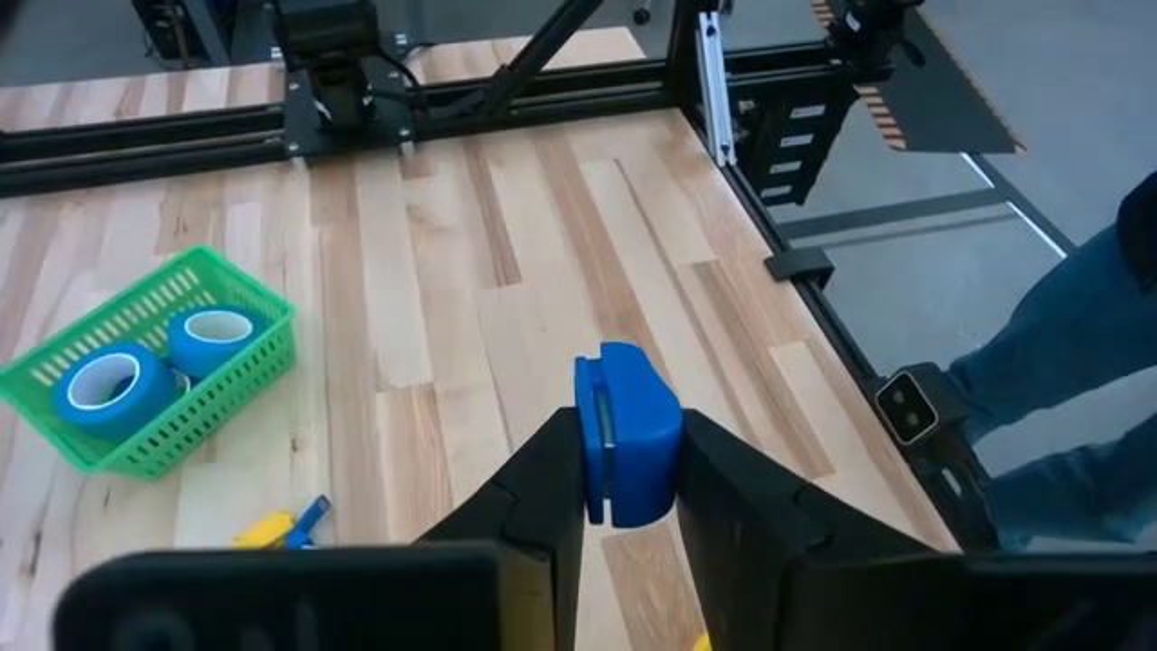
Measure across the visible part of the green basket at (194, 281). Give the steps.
True size: about 11.9 cm
Edge pixels: (109, 301), (209, 434)
Size in pixels = sqrt((209 - 109)^2 + (434 - 301)^2) = 166 px
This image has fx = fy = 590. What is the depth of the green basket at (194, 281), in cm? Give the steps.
Depth = focal length * true size / size in pixels = 590 * 11.9 / 166 = 42.3 cm
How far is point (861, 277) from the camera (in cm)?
166.1
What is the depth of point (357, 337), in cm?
46.7
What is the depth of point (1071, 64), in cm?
242.0
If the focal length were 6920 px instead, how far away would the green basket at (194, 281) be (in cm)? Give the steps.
Depth = focal length * true size / size in pixels = 6920 * 11.9 / 166 = 496.1 cm
